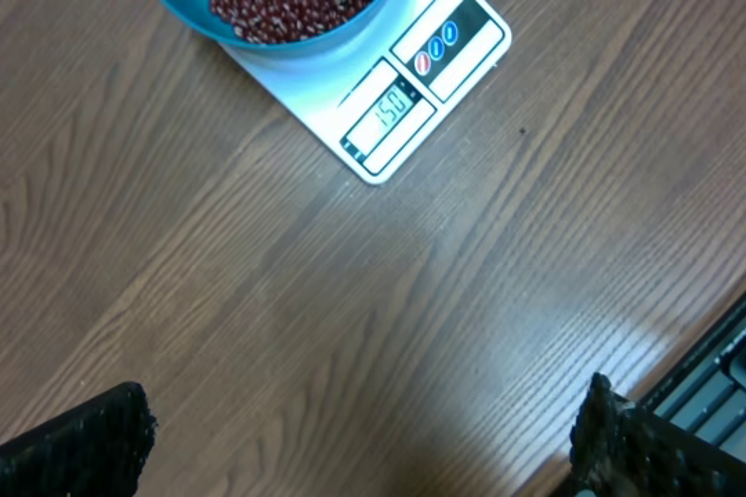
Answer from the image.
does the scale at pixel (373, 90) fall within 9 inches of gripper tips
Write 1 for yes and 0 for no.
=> 0
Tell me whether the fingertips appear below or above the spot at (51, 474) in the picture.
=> above
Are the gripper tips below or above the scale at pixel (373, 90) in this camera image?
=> below
